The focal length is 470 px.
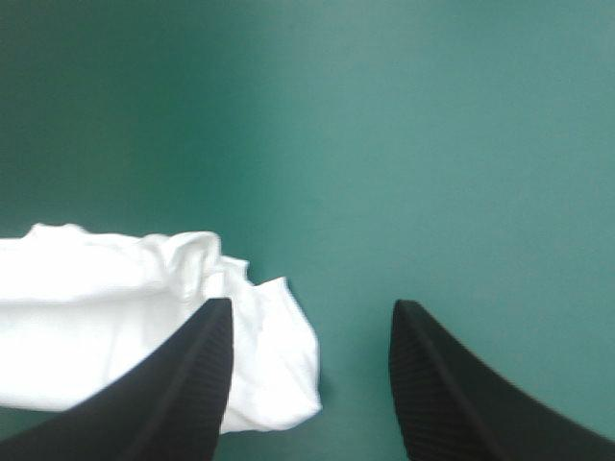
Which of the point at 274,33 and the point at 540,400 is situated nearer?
the point at 540,400

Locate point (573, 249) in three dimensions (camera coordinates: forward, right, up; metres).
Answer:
(0.298, 0.166, -0.026)

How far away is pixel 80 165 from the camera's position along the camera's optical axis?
394 mm

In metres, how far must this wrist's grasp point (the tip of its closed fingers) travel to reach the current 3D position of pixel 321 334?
0.20

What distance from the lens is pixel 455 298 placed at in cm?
30.6

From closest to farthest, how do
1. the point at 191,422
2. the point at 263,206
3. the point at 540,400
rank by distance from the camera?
the point at 191,422, the point at 540,400, the point at 263,206

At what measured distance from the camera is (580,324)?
0.939 ft

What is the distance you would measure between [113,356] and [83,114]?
20.3cm

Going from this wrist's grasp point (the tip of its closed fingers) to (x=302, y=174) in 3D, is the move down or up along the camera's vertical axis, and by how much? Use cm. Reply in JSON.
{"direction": "up", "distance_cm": 5.7}

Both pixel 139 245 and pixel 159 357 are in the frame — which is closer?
pixel 159 357

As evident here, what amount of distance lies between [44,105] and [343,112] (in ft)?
0.87

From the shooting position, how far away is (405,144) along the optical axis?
340mm

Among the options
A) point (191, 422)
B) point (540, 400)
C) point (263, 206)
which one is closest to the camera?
point (191, 422)

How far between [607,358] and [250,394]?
213 mm

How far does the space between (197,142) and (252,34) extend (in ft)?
0.33

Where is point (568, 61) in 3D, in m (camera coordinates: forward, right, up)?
(0.329, 0.180, 0.101)

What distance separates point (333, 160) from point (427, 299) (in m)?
0.12

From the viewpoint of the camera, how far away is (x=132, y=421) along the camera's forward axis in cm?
6.8

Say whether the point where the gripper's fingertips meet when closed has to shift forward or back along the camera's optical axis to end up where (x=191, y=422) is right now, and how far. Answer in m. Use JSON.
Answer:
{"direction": "back", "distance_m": 0.037}

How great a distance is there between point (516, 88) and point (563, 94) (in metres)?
0.03

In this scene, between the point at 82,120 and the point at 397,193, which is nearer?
the point at 397,193

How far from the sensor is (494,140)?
326mm

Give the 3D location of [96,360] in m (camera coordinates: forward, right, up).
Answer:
(0.347, -0.152, -0.110)

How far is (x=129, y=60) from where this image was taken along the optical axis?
16.19 inches

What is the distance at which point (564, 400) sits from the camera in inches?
10.94

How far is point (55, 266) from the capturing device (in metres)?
0.37

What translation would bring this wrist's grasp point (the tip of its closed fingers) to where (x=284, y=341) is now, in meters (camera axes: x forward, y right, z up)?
(0.192, -0.015, -0.056)
